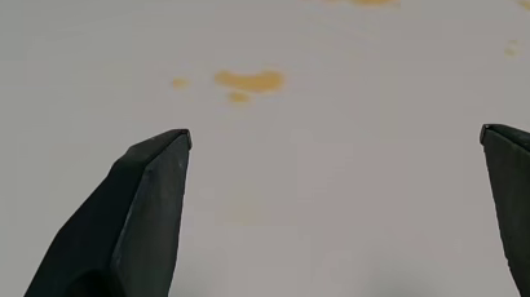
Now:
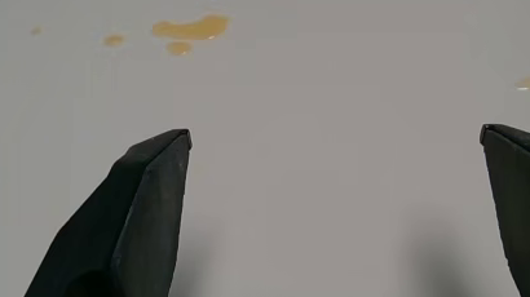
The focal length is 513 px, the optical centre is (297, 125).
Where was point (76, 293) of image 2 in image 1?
on the gripper
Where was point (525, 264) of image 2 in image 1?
on the gripper
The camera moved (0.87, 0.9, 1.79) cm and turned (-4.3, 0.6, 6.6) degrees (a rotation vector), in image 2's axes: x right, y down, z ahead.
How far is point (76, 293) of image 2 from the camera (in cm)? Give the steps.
In image 1: it moves with the camera, so can't triangulate
Estimated depth ~ 7.4 cm
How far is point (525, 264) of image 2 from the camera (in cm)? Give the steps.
In image 1: it moves with the camera, so can't triangulate
Estimated depth ~ 10.3 cm
